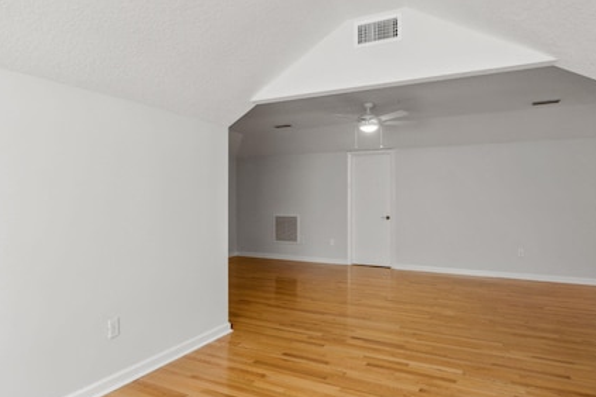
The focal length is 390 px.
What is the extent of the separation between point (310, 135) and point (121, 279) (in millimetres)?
4553

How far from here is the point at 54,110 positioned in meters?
2.27

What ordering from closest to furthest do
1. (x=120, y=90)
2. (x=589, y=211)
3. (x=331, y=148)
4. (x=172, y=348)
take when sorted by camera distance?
(x=120, y=90), (x=172, y=348), (x=589, y=211), (x=331, y=148)

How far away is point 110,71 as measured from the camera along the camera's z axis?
7.80 ft

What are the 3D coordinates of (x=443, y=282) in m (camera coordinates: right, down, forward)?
(2.16, 1.26, 5.91)

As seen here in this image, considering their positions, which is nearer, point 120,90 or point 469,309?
point 120,90

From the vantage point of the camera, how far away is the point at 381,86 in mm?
2956

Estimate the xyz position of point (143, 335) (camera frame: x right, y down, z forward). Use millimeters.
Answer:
(-1140, 1009, 2842)

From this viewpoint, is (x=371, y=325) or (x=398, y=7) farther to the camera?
(x=371, y=325)

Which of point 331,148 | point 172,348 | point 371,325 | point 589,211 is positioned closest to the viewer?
point 172,348

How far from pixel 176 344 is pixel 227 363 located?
1.52 ft

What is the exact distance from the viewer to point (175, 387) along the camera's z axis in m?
2.61

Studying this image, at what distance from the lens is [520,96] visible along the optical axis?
4456mm

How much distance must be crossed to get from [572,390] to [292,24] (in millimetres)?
3068

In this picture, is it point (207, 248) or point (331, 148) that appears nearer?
point (207, 248)

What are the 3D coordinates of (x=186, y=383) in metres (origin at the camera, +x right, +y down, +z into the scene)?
(-0.77, 1.28, 2.68)

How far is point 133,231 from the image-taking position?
2.77 meters

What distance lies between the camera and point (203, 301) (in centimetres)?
344

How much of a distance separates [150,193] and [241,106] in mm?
1128

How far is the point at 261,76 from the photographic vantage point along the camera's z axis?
3177 millimetres

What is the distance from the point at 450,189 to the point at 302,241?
9.78 ft

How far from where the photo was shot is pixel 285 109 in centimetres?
488

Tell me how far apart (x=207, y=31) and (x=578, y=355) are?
3.70 meters
